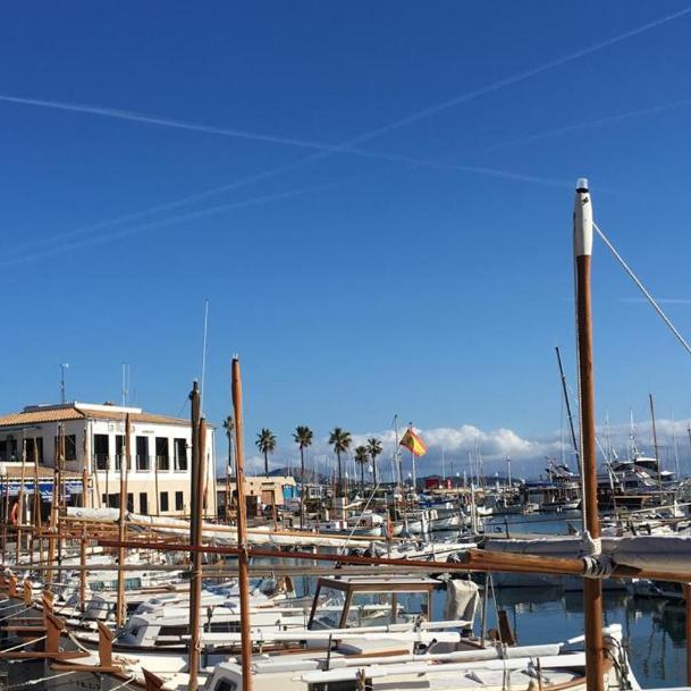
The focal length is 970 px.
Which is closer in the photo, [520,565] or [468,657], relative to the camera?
[520,565]

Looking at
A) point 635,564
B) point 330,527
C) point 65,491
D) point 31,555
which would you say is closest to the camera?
point 635,564

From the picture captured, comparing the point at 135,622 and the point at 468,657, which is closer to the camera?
the point at 468,657

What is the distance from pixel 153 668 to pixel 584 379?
13.8m

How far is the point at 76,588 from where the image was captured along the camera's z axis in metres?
33.8

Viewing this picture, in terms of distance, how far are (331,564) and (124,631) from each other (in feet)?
44.3

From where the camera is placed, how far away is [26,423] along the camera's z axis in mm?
63914

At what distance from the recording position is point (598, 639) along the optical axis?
8.09m

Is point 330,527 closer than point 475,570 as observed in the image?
No

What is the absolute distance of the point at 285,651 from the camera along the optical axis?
1968 centimetres

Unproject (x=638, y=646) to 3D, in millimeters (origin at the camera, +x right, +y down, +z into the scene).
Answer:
(9856, 10140, 33232)

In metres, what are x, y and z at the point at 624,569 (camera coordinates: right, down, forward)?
(2.33, 1.87, 8.24)

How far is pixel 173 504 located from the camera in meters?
65.4

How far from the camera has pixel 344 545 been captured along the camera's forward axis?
35.4 metres

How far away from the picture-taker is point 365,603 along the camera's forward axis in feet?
92.2

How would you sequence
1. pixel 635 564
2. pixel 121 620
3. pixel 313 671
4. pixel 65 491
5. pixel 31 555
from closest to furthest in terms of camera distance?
pixel 635 564
pixel 313 671
pixel 121 620
pixel 31 555
pixel 65 491

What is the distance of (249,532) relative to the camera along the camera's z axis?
3823cm

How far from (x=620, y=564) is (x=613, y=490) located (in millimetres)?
47290

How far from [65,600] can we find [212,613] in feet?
29.5

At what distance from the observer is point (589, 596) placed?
8.23 metres

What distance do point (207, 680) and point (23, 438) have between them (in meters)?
46.7

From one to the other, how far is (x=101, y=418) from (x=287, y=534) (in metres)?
31.7

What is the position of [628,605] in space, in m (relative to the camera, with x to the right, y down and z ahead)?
(12.06, 11.11, 42.08)
